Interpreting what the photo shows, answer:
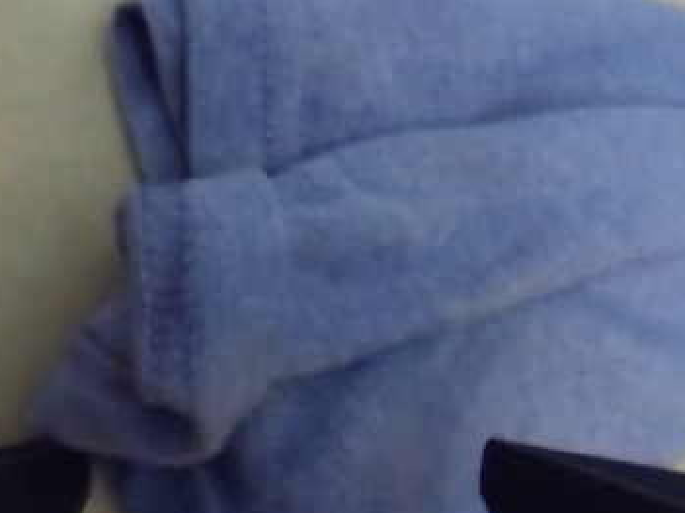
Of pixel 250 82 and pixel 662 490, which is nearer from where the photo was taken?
pixel 662 490

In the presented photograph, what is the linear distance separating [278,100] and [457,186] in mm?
39

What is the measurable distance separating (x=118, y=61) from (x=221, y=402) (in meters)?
0.067

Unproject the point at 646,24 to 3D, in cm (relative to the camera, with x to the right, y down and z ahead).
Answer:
(9.5, -7.2, 18.4)

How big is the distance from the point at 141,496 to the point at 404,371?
54mm

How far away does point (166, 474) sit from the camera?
108mm

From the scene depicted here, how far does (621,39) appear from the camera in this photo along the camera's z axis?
0.569ft

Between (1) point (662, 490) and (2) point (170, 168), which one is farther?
(2) point (170, 168)

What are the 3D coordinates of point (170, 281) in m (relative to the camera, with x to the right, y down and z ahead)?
(-0.024, 0.003, 0.091)

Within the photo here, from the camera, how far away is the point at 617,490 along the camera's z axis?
2.83 inches

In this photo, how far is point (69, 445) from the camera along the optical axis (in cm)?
10.1

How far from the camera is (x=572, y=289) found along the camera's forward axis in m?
0.155

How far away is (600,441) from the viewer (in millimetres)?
166

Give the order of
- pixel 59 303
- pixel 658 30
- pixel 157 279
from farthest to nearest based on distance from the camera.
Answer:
pixel 658 30, pixel 59 303, pixel 157 279

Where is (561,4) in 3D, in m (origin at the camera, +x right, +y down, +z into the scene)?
(0.057, -0.065, 0.160)

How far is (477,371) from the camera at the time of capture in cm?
13.7

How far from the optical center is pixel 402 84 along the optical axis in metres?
0.127

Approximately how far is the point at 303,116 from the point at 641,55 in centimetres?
11.8

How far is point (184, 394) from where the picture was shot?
0.093 metres

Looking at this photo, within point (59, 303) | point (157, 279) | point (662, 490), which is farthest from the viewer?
point (59, 303)

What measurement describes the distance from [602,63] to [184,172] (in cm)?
11.4

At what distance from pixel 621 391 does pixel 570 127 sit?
0.237 ft

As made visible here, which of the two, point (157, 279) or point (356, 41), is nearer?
point (157, 279)
